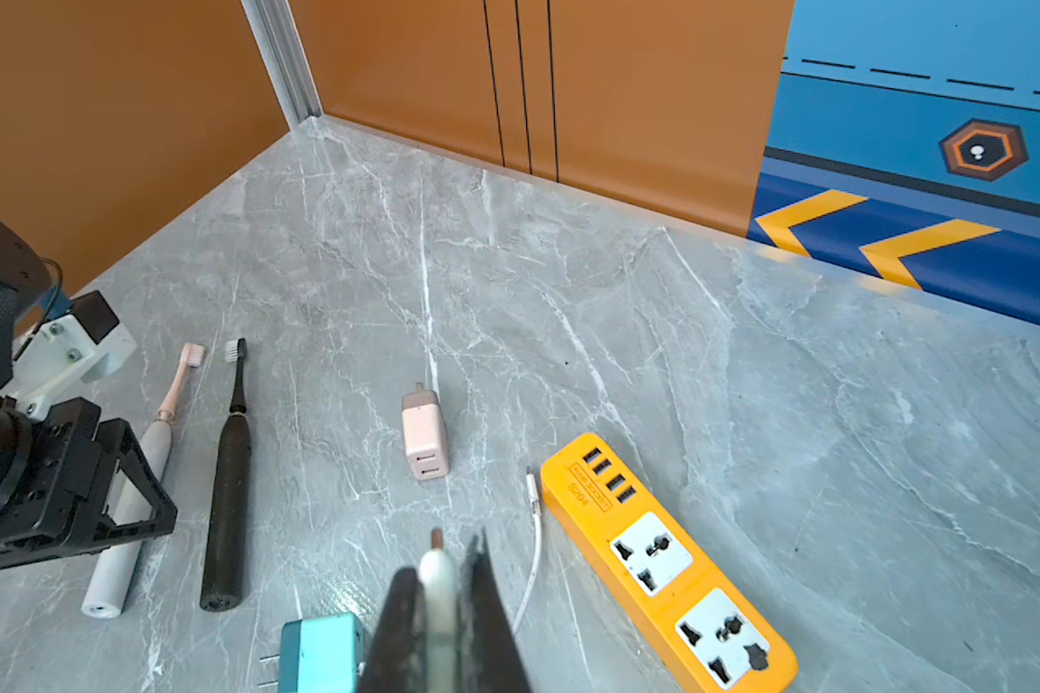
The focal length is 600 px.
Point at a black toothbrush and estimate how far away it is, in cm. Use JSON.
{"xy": [227, 528], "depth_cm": 41.6}
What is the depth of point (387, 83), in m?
0.760
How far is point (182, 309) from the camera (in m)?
0.615
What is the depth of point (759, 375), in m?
0.449
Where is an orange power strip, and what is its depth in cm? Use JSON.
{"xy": [731, 661], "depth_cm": 30.4}
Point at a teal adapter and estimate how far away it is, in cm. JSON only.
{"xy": [322, 646], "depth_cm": 34.7}
